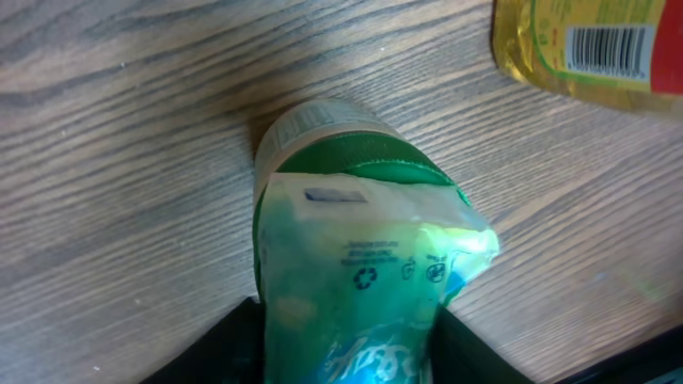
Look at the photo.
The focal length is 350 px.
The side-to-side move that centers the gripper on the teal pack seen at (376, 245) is 0.8 cm to the right.
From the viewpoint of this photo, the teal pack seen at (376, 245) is 7.3 cm away.
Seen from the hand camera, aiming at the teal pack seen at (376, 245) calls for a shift up.
